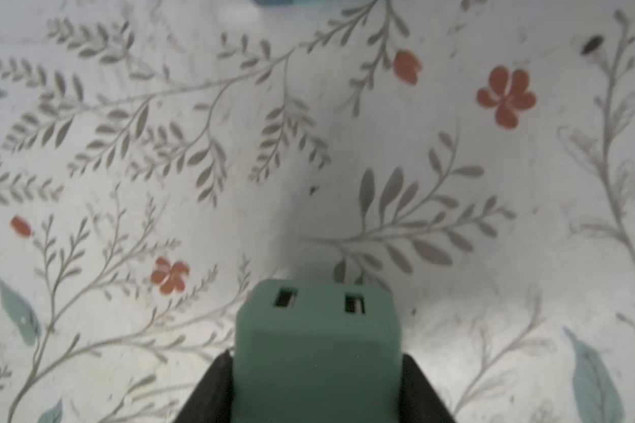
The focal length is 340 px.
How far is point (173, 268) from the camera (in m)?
0.126
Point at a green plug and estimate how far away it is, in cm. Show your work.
Location: (318, 333)
Edges: (233, 384), (399, 389)
Size in pixels = √((399 - 233)² + (389 - 384)²) = 166 px
Physical size ≈ 3.8 cm
Distance from the camera = focal length × physical size / size in pixels = 340 × 3.8 / 166 = 7.8 cm
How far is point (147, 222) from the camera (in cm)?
12.6
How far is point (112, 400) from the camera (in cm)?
13.5
